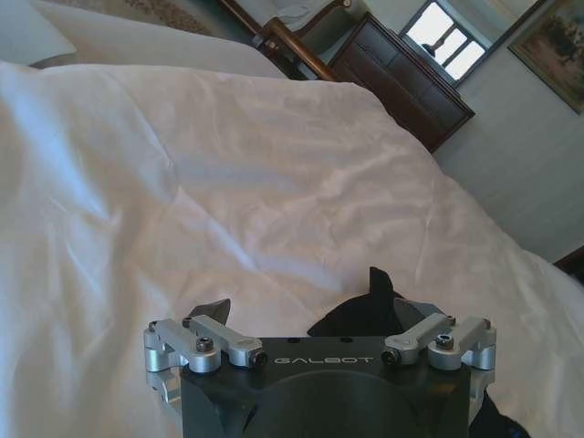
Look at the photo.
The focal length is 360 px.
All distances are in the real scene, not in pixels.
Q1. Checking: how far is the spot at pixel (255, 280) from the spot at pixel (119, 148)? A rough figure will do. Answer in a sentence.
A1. The spot at pixel (255, 280) and the spot at pixel (119, 148) sit about 17 cm from each other.

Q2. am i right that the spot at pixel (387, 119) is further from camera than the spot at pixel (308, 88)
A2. yes

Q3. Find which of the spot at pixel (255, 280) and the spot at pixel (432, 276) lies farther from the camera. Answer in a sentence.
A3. Between the spot at pixel (255, 280) and the spot at pixel (432, 276), the more distant from the lens is the spot at pixel (432, 276).

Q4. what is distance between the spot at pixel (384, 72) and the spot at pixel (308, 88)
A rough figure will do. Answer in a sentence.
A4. The distance from the spot at pixel (384, 72) to the spot at pixel (308, 88) is 225 cm.

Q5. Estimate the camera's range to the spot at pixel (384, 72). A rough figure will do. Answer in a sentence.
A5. The picture puts the spot at pixel (384, 72) at a depth of 282 cm.

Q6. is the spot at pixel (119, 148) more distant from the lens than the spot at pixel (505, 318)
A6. no

